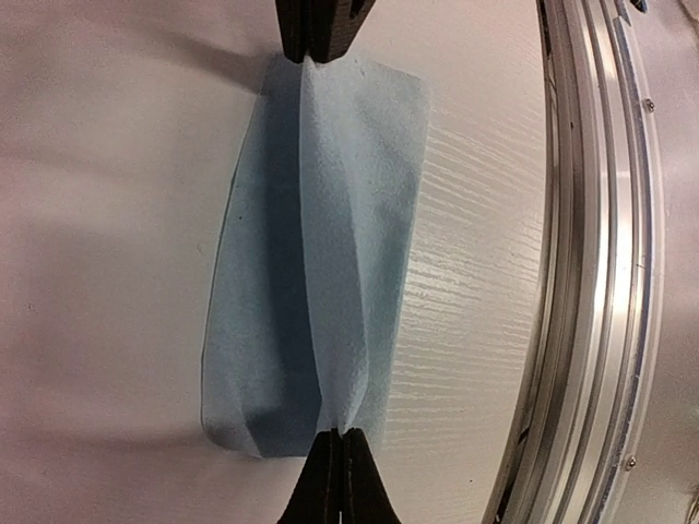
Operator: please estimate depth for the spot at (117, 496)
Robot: That's 9.1 centimetres.
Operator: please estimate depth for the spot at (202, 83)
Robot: That's 11.0 centimetres.
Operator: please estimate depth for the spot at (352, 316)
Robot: That's 10.3 centimetres.
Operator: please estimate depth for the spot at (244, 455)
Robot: That's 10.7 centimetres.
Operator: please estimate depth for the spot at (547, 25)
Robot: That's 17.7 centimetres.
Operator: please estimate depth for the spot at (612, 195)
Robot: That's 16.3 centimetres.
